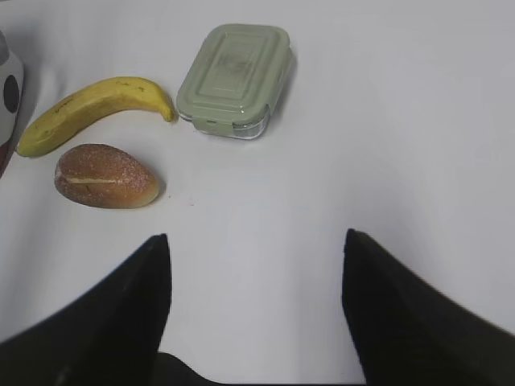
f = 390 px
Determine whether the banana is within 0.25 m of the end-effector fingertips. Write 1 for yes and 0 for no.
0

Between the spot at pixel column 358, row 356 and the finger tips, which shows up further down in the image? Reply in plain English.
In the image, the spot at pixel column 358, row 356 appears further down.

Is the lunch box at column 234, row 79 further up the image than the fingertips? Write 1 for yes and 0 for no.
1.

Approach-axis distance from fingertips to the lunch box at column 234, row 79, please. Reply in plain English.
0.319 m more.

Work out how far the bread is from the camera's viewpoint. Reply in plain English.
Depth: 0.381 m.

